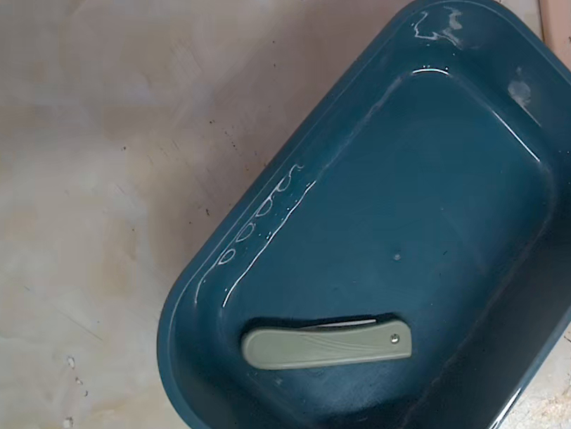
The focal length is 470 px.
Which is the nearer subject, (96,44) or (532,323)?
(532,323)

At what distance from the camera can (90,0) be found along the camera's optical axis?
29.6 centimetres

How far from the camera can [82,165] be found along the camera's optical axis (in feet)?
0.96

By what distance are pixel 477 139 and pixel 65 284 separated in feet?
0.81

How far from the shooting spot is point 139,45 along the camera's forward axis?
0.29 meters

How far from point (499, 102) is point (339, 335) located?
166 mm

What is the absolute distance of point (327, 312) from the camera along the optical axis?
280 mm

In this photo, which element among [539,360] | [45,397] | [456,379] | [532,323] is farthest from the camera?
[45,397]

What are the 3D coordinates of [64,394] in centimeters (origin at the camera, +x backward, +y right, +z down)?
(-28.7, -11.4, 9.2)

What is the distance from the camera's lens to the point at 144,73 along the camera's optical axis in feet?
0.96

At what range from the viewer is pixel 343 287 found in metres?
0.28

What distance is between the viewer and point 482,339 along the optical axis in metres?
0.26

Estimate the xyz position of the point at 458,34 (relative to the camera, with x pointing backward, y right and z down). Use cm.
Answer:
(-25.4, 9.7, -9.4)

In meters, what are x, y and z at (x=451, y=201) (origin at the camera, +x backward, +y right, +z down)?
(-0.281, 0.104, -0.008)

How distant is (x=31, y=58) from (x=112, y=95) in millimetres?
42

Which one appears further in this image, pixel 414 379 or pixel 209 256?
pixel 414 379

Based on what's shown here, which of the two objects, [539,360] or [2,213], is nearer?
[539,360]

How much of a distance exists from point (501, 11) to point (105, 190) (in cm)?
22.8

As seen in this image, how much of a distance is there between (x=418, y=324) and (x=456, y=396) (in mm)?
46

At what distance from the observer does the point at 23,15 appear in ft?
0.97

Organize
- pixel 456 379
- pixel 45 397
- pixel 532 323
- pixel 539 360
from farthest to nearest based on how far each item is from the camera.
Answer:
pixel 45 397, pixel 456 379, pixel 532 323, pixel 539 360

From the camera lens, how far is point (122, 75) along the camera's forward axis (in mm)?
293

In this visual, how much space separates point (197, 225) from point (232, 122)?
0.192 ft
